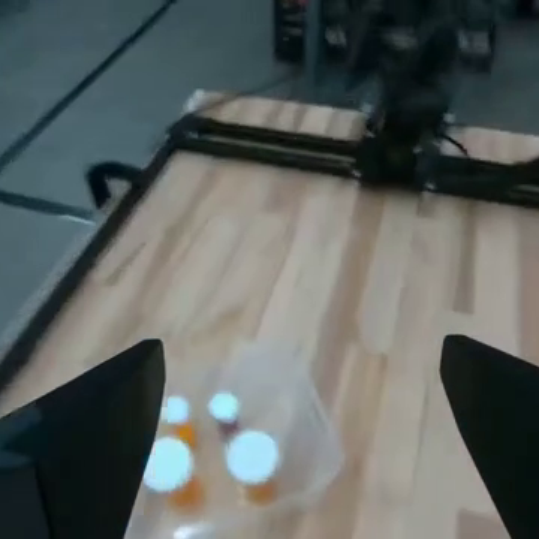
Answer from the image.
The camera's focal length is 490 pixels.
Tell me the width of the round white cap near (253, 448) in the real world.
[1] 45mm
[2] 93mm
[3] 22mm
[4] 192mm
1
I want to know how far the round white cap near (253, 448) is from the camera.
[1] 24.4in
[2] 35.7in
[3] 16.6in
3
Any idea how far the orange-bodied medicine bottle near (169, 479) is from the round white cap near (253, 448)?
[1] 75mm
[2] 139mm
1
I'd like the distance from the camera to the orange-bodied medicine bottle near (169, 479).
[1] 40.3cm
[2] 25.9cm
1
